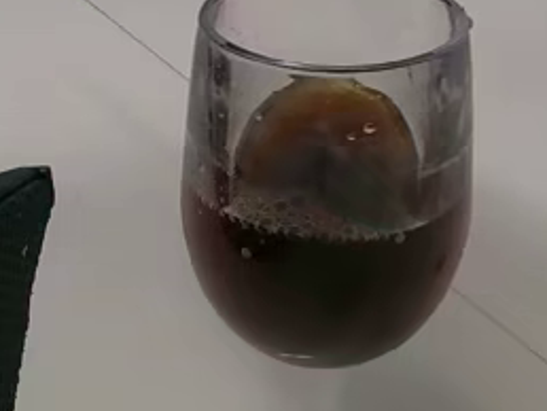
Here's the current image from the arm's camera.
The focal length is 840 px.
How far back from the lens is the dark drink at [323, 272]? 18.9 cm
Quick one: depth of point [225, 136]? 18.8 cm
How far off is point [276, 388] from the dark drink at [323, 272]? 15.2 cm
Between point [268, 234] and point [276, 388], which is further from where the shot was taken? Point [276, 388]
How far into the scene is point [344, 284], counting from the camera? 19.0 cm
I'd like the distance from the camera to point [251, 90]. 17.9 cm
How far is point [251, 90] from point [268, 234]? 3.3 cm
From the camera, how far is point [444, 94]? 18.4 cm
